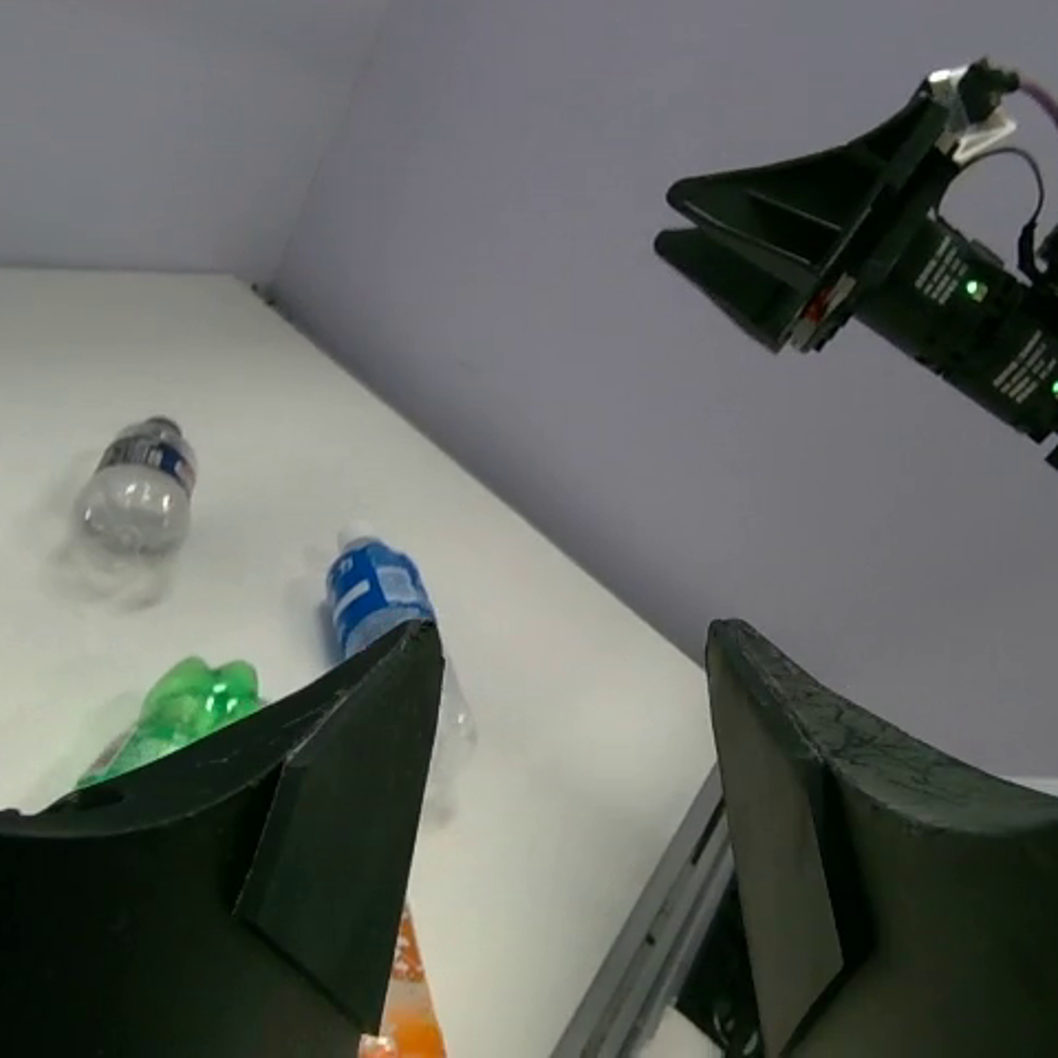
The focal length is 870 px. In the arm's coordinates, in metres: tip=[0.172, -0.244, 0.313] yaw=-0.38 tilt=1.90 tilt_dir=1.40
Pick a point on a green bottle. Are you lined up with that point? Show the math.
Green bottle: pixel (197, 699)
Going straight down, the gripper lands: below the picture
Offset right in the picture ≈ -0.070 m
Offset up in the picture ≈ 0.199 m
Picture right, in the arm's axes = (cos(yaw), sin(yaw)) = (cos(-0.38), sin(-0.38)) = (0.929, -0.371)
Picture up, in the arm's axes = (-sin(yaw), cos(yaw)) = (0.371, 0.929)
Move = offset right × picture right + offset up × picture up = -0.070 × (0.929, -0.371) + 0.199 × (0.371, 0.929) = (0.009, 0.211) m
Target = tip + move = (0.172, -0.244) + (0.009, 0.211) = (0.181, -0.033) m
Distance to move = √(0.009² + 0.211²) = 0.211 m
Lined up (within 0.02 m)? 0.211 ≥ 0.02, so no
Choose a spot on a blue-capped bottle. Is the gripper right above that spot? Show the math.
Blue-capped bottle: pixel (373, 583)
Going straight down, the gripper lands: below the picture
Offset right in the picture ≈ -0.015 m
Offset up in the picture ≈ 0.346 m
Picture right, in the arm's axes = (cos(yaw), sin(yaw)) = (cos(-0.38), sin(-0.38)) = (0.929, -0.371)
Picture up, in the arm's axes = (-sin(yaw), cos(yaw)) = (0.371, 0.929)
Move = offset right × picture right + offset up × picture up = -0.015 × (0.929, -0.371) + 0.346 × (0.371, 0.929) = (0.114, 0.327) m
Target = tip + move = (0.172, -0.244) + (0.114, 0.327) = (0.286, 0.083) m
Distance to move = √(0.114² + 0.327²) = 0.346 m
Lined up (within 0.02 m)? 0.346 ≥ 0.02, so no
